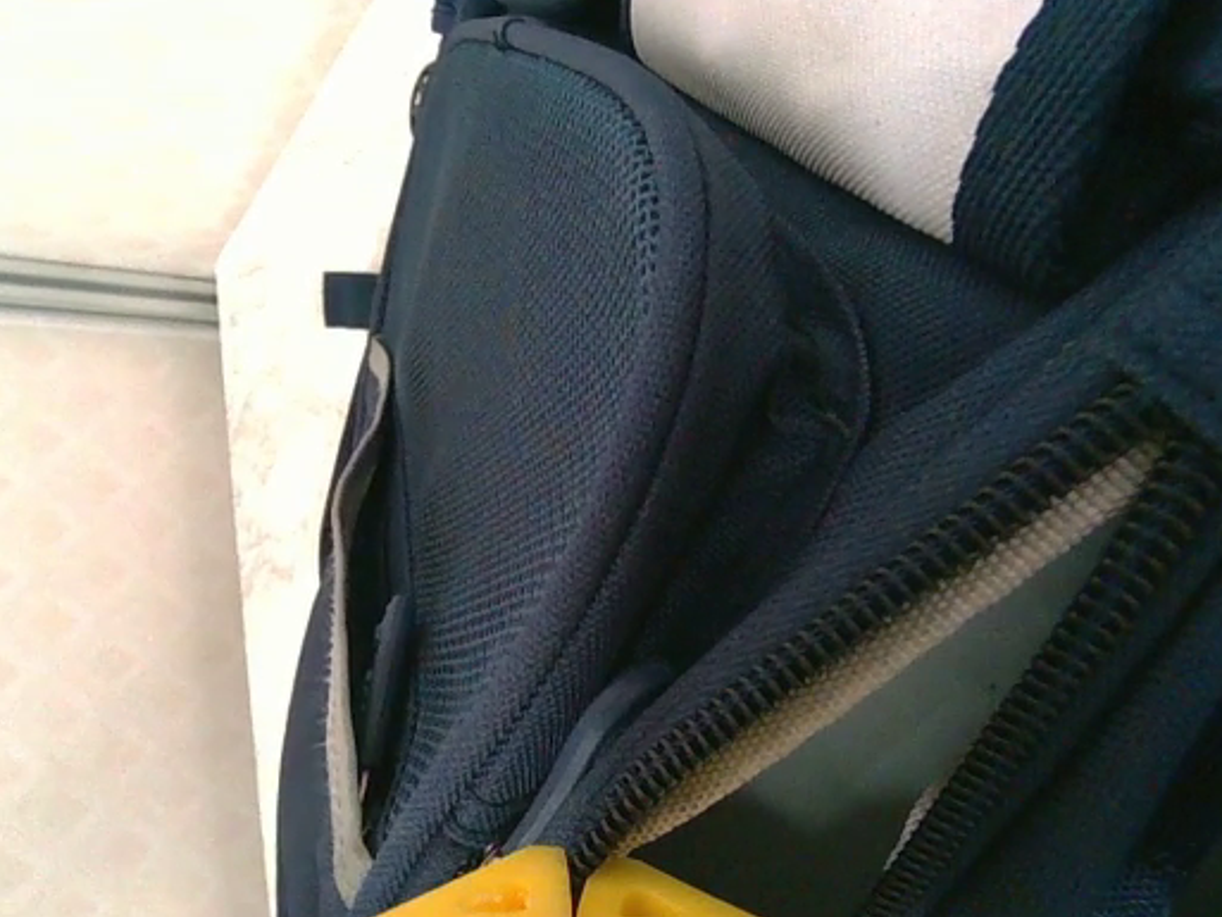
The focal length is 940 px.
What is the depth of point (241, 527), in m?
0.661
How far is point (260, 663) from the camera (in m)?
0.634
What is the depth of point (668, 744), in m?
0.083
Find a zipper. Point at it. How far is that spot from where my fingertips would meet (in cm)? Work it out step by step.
Where the fingertips would meet: at (571, 900), depth ~ 9.3 cm
Zipper: at (1120, 418), depth ~ 7.0 cm
Ahead = object depth - fingertip depth = 7.0 - 9.3 = -2.3 cm
Right of the fingertips ~ 4.1 cm
Down from the fingertips ~ -4.5 cm
Straight-line distance = sqrt(ahead**2 + right**2 + down**2) = sqrt((-2.3)**2 + 4.1**2 + (-4.5)**2) = 6.5 cm
